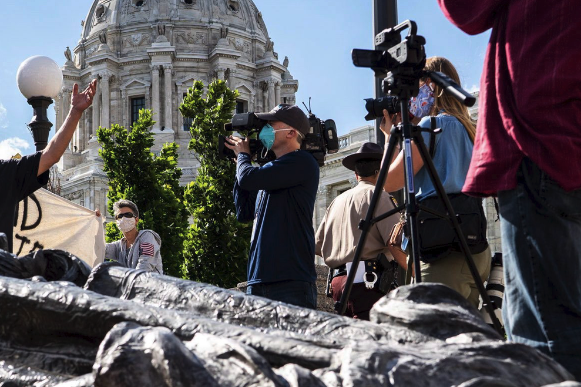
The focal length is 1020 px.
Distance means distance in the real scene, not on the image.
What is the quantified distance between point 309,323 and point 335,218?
3614 millimetres

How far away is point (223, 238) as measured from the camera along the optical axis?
105 ft

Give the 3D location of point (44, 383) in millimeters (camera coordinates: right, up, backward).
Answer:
(-534, -413, -2169)

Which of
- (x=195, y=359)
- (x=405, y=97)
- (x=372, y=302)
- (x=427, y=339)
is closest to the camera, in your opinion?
(x=195, y=359)

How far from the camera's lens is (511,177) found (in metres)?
3.07

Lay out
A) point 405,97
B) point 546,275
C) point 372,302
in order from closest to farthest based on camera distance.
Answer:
point 546,275
point 405,97
point 372,302

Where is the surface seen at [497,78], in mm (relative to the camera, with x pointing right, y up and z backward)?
(632, 351, -3202)

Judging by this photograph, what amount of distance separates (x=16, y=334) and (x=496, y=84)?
1643 mm

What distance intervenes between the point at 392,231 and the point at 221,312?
319 cm

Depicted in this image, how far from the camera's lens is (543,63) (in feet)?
10.2

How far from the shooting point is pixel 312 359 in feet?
6.64

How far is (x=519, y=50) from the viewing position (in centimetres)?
318

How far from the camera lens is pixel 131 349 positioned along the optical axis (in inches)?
74.7

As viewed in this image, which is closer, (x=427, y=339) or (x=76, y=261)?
(x=427, y=339)

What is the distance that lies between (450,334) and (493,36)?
130cm

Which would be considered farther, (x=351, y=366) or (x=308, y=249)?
(x=308, y=249)

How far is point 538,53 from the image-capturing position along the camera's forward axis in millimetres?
3137

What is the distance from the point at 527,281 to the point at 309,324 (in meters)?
0.86

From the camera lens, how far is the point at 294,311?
8.20ft

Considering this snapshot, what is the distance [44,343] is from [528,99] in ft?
5.22

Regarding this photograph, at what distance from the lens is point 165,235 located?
113ft

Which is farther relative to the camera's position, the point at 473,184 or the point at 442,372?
the point at 473,184

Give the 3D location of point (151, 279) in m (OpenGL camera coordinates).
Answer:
(-0.39, -0.24, -2.86)
